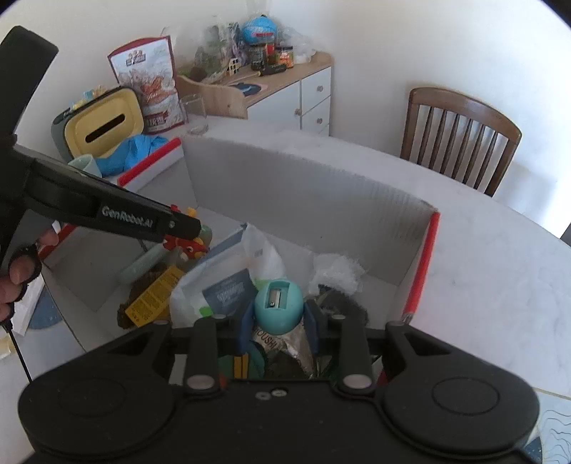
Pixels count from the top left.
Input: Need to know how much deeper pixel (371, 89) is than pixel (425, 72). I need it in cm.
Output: 16.7
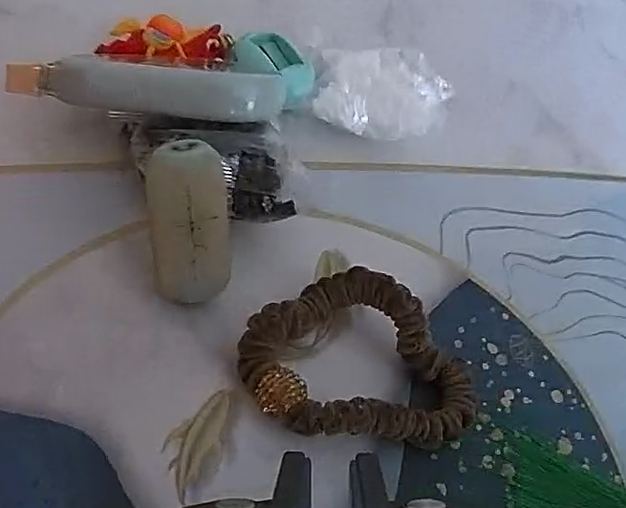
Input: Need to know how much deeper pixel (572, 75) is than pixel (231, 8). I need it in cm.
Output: 6.0
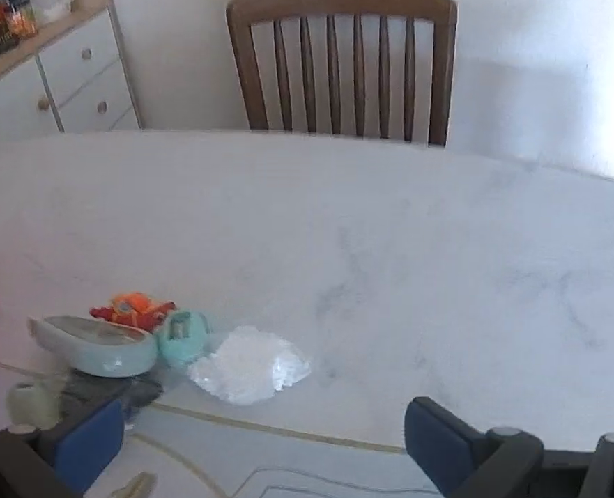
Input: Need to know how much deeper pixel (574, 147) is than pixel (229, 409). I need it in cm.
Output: 84.3
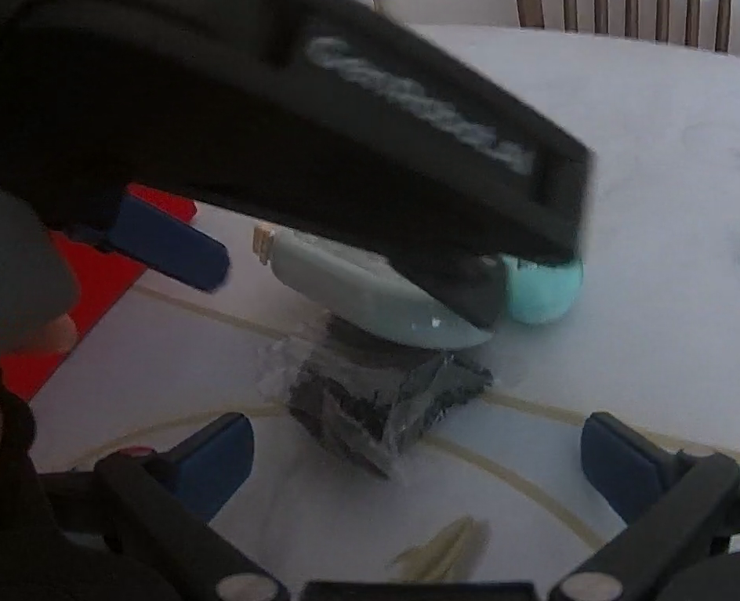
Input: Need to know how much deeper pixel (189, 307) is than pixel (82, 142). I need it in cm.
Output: 17.2
